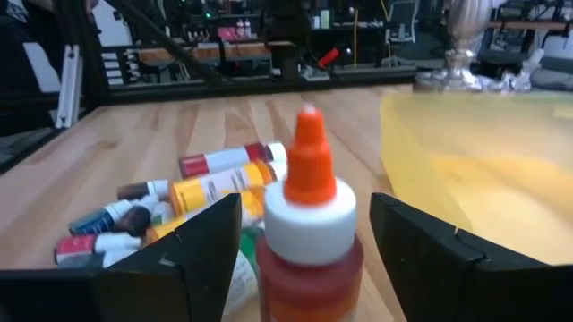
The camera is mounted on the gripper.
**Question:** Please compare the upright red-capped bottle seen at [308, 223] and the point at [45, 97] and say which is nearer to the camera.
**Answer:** upright red-capped bottle seen at [308, 223]

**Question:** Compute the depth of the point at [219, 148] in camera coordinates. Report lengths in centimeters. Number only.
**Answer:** 34.9

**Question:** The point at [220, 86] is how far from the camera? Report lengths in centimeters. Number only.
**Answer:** 55.9

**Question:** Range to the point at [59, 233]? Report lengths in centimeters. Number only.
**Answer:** 21.4

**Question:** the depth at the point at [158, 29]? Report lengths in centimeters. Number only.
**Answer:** 50.1

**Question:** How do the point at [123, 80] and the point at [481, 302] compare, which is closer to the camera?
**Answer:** point at [481, 302]

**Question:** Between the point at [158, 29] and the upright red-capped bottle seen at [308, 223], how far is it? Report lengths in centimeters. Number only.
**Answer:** 53.6

